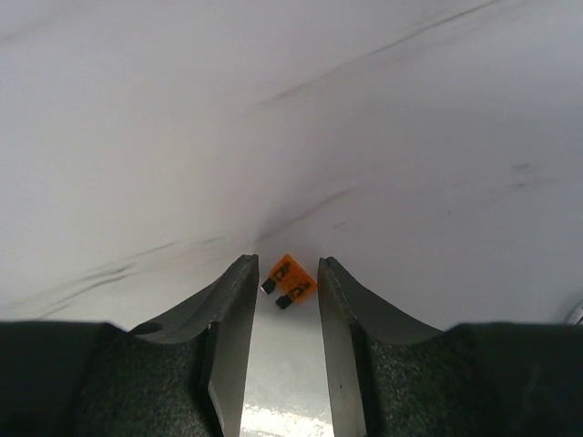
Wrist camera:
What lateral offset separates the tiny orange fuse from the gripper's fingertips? Right 0.3 cm
